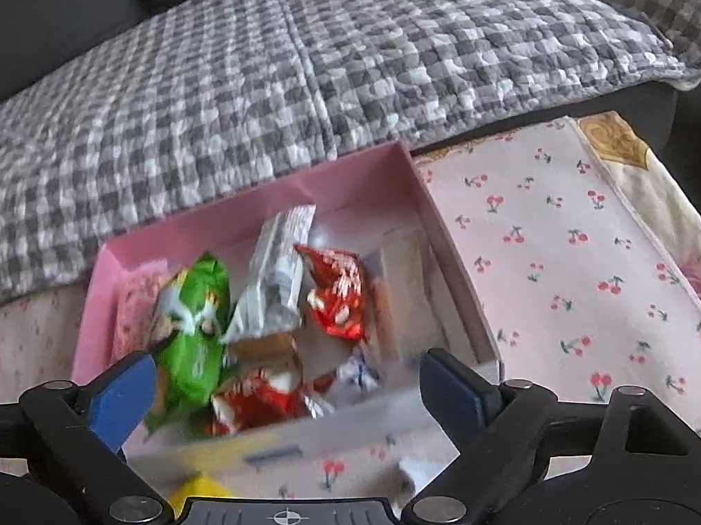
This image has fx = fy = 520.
**Question:** If the robot picked up the pink box located at (366,193), which horizontal direction would it need to carry it to reach the green packet?
**Answer:** Left.

**Question:** Does the width of the green packet fall short of 2 centimetres? Write 1 for yes and 0 for no.
**Answer:** 0

**Question:** Is the green packet located up or down from the pink box located at (366,193), as seen in the picture?
**Answer:** Down.

